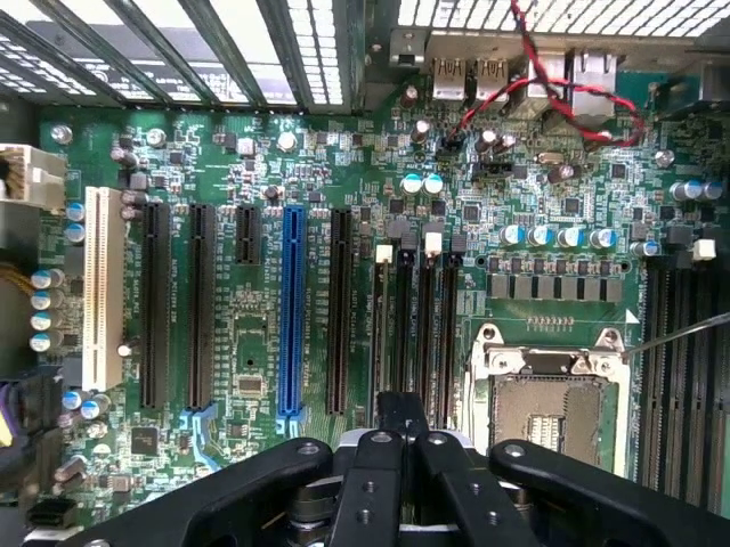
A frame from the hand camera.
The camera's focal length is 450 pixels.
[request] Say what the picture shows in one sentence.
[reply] A black gripper is held over a green motherboard with expansion slots, a processor socket, capacitors and a twisted red and black cable.
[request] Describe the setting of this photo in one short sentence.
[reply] It is the inside of an open metal computer case.
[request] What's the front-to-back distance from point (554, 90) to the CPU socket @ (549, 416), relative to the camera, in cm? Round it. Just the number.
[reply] 3
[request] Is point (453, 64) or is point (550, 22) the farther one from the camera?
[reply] point (453, 64)
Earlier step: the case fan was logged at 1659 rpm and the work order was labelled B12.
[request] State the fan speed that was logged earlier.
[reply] 1659 rpm
